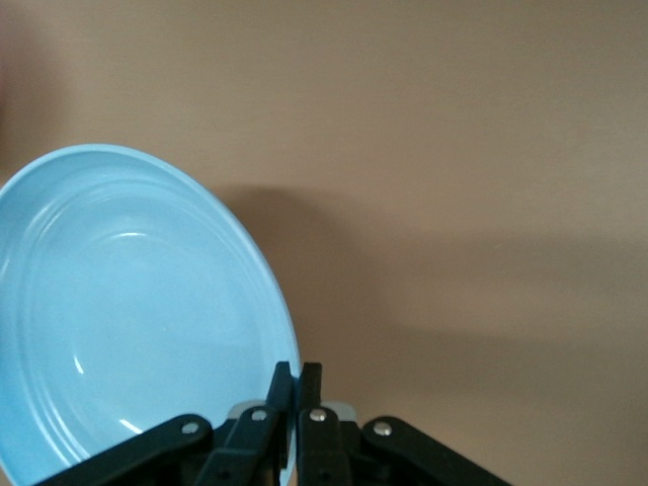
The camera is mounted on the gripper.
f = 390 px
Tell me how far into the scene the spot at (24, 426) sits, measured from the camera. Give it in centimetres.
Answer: About 19.9 centimetres.
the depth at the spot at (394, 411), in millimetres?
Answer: Somewhere near 269 millimetres.
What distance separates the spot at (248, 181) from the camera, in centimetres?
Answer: That's 26.1 centimetres.
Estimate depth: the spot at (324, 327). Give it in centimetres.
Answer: Its depth is about 26.7 centimetres.
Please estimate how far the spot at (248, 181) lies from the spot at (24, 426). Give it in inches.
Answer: I'd say 7.1 inches.
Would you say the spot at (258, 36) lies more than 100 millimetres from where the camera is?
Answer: yes
